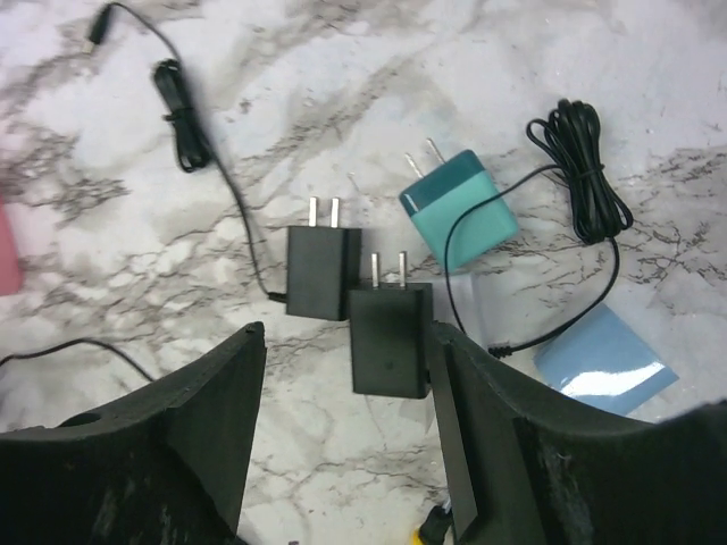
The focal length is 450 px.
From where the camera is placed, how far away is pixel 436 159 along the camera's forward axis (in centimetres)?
23.1

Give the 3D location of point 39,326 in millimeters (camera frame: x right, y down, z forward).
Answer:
(-250, 39, 335)

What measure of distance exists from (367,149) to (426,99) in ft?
0.13

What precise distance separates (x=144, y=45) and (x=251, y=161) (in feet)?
0.35

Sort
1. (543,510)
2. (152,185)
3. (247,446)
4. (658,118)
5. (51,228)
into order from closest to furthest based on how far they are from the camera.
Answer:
1. (543,510)
2. (247,446)
3. (658,118)
4. (152,185)
5. (51,228)

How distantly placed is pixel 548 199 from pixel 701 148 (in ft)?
0.22

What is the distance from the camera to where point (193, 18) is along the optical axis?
26.7cm

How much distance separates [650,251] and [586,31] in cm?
10.7

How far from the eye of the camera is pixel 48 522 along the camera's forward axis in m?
0.05

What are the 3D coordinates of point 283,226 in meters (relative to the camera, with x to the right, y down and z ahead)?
(-0.049, -0.029, 0.262)

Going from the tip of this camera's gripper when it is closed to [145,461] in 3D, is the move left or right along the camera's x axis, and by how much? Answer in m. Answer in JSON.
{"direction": "left", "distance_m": 0.028}

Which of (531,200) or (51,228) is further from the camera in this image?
(51,228)

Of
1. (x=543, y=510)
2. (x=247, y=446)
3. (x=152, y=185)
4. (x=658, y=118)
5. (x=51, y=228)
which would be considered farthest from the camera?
(x=51, y=228)

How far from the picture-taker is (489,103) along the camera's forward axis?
22.1 centimetres

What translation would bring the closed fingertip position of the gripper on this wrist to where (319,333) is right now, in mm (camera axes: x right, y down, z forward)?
(-22, 14, 113)

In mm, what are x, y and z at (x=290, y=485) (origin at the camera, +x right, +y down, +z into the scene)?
(-49, 133, 280)

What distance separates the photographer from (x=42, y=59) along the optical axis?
307mm

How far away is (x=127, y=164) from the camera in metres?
0.29

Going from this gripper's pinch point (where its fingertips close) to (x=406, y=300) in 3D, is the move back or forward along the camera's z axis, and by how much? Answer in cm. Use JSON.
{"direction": "forward", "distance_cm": 4.3}

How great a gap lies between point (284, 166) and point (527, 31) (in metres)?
0.14

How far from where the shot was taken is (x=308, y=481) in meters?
0.28

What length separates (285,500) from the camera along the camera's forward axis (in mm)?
282

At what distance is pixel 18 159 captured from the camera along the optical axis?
324 millimetres

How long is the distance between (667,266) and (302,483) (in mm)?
235

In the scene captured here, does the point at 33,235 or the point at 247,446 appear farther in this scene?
the point at 33,235

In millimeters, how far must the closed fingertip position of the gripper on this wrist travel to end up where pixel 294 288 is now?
93
